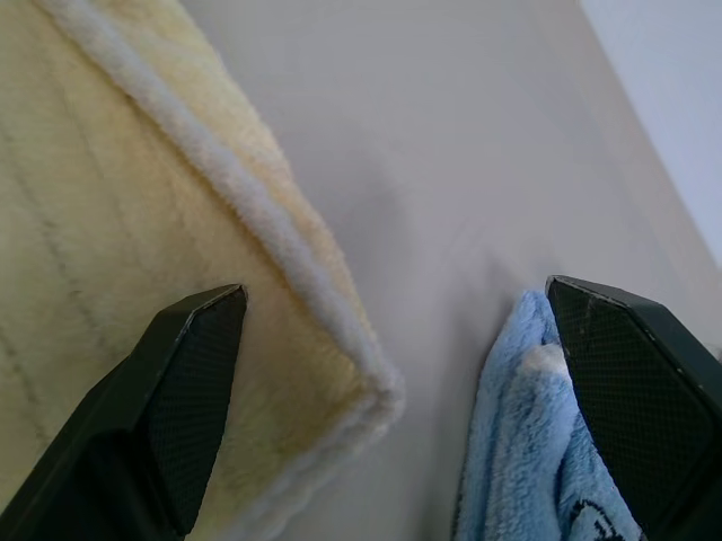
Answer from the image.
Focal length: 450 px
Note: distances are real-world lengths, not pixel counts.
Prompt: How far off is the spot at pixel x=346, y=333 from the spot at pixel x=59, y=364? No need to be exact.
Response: around 5 cm

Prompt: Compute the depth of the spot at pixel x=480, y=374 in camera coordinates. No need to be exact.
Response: around 15 cm

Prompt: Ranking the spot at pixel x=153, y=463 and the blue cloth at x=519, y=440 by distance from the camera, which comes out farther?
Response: the blue cloth at x=519, y=440

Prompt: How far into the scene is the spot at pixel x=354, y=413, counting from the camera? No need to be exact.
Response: around 9 cm

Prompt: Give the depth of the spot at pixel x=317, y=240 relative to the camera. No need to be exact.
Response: around 10 cm

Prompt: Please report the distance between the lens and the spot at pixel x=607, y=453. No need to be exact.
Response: around 8 cm

